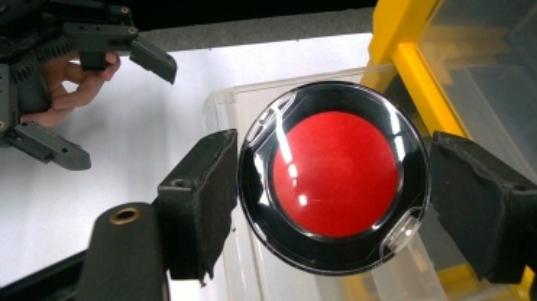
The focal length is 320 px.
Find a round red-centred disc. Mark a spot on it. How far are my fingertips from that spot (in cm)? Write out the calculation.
Where the fingertips would meet: at (326, 145), depth ≈ 11.2 cm
Round red-centred disc: at (335, 172), depth ≈ 8.4 cm
Forward = object depth − fingertip depth = 8.4 − 11.2 = -2.8 cm
Right of the fingertips ≈ 0.0 cm
Down from the fingertips ≈ 0.6 cm
Distance = √(forward² + right² + down²) = √((-2.8)² + 0.0² + 0.6²) = 2.9 cm
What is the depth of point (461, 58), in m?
0.141
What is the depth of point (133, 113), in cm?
36.2
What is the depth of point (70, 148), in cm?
19.0
